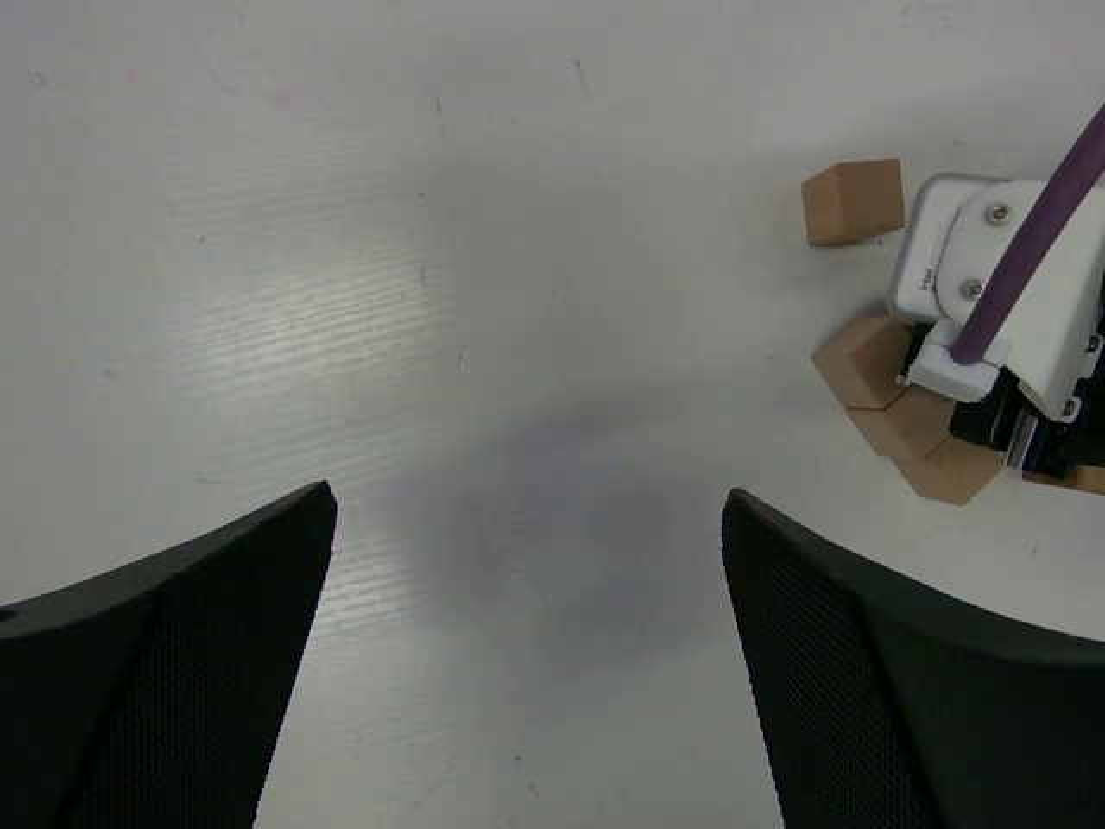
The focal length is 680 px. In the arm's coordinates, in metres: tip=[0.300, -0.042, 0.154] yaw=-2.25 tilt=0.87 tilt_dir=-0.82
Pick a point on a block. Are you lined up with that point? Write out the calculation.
Block: pixel (853, 199)
Spot straight below the gripper: (486, 452)
Offset right in the picture ≈ 0.155 m
Offset up in the picture ≈ 0.109 m
Picture right, in the arm's axes = (cos(yaw), sin(yaw)) = (cos(-2.25), sin(-2.25)) = (-0.628, -0.778)
Picture up, in the arm's axes = (-sin(yaw), cos(yaw)) = (0.778, -0.628)
Move = offset right × picture right + offset up × picture up = 0.155 × (-0.628, -0.778) + 0.109 × (0.778, -0.628) = (-0.013, -0.189) m
New position = tip + move = (0.300, -0.042) + (-0.013, -0.189) = (0.287, -0.231) m
Length of the move = √((-0.013)² + (-0.189)²) = 0.189 m
Lined up (within 0.02 m)? 0.189 ≥ 0.02, so no
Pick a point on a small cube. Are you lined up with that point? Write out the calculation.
Small cube: pixel (960, 467)
Spot straight below the gripper: (486, 452)
Offset right in the picture ≈ 0.212 m
Offset up in the picture ≈ -0.006 m
Picture right, in the arm's axes = (cos(yaw), sin(yaw)) = (cos(-2.25), sin(-2.25)) = (-0.628, -0.778)
Picture up, in the arm's axes = (-sin(yaw), cos(yaw)) = (0.778, -0.628)
Move = offset right × picture right + offset up × picture up = 0.212 × (-0.628, -0.778) + (-0.006) × (0.778, -0.628) = (-0.138, -0.161) m
New position = tip + move = (0.300, -0.042) + (-0.138, -0.161) = (0.162, -0.203) m
Length of the move = √((-0.138)² + (-0.161)²) = 0.212 m
Lined up (within 0.02 m)? 0.212 ≥ 0.02, so no
